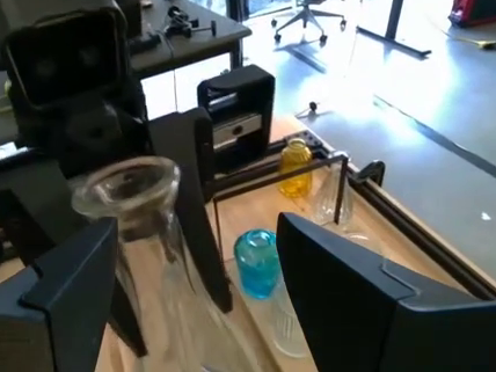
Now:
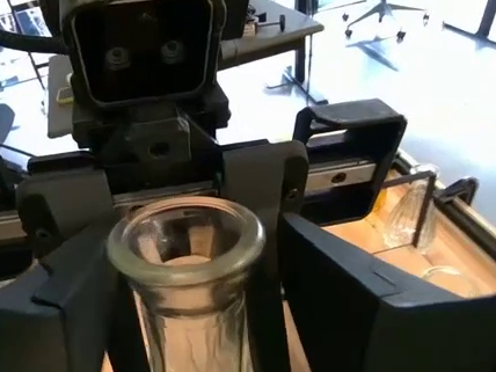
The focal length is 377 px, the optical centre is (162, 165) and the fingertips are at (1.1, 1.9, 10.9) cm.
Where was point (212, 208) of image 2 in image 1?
[144, 165]
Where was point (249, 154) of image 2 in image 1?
[167, 121]
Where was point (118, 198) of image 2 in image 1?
[71, 181]
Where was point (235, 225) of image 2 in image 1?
[161, 171]
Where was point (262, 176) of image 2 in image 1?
[179, 137]
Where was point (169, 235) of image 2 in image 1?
[116, 196]
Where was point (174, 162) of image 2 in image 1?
[109, 141]
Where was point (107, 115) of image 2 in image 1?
[45, 116]
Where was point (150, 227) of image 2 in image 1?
[100, 191]
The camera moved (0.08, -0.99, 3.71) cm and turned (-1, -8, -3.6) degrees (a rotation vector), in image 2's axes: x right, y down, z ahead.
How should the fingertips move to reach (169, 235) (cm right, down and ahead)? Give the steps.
Match in image 1: (116, 196)
Lens distortion: small
Corrected for the turn = (116, 196) rotated by (1, 8, 3.6) degrees = (167, 188)
Parallax in y = 188 - 235 = -47 px
Pixels from centre = 188 - 165 = 23 px
Depth = (focal length · move down - pixels from centre · move ahead) / parallax = (377 · (-0.99) - 23 · 3.71) / (-47) = (-373.23 - 85.33) / (-47) = -458.56 / (-47) = 9.8 cm
Right of the camera = (x - centre x) · depth / focal length = (169 - 162) · 9.8 / 377 = 0.2 cm
Down from the camera = (y - centre y) · depth / focal length = (235 - 165) · 9.8 / 377 = 1.8 cm
Offset = (right, down, depth) - fingertips = (0.2, 1.8, 9.8) - (1.1, 1.9, 10.9) = (-0.9, -0.1, -1.1) cm
Would closing now pinch that exact spot? yes
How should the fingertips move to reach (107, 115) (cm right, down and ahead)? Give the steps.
Match in image 1: (45, 116)
Lens distortion: small
Corrected for the turn = (45, 116) rotated by (1, 8, 3.6) degrees = (104, 106)
Parallax in y = 106 - 115 = -9 px, too small to triangulate
Depth by eye ≈ 12.6 cm
Right of the camera = (x - centre x) · depth / focal length = (107 - 162) · 12.6 / 377 = -1.8 cm
Down from the camera = (y - centre y) · depth / focal length = (115 - 165) · 12.6 / 377 = -1.7 cm
Offset = (right, down, depth) - fingertips = (-1.8, -1.7, 12.6) - (1.1, 1.9, 10.9) = (-2.9, -3.6, 1.7) cm
Would closing now pinch that exact spot? no
